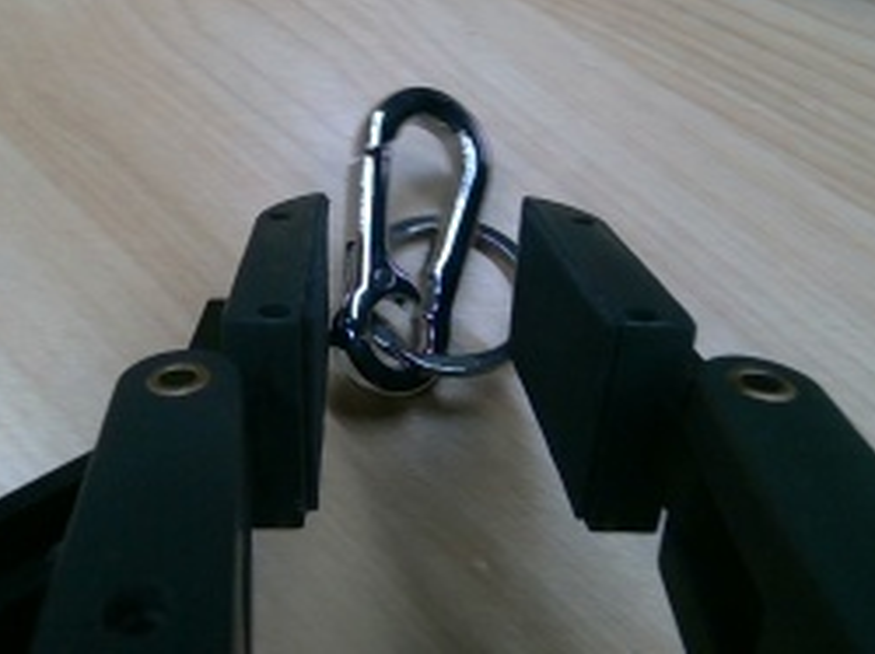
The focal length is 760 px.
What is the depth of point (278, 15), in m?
0.150
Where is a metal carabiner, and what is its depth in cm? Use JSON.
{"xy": [400, 368], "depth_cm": 10.3}
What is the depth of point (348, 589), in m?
0.101
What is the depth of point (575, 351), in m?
0.078
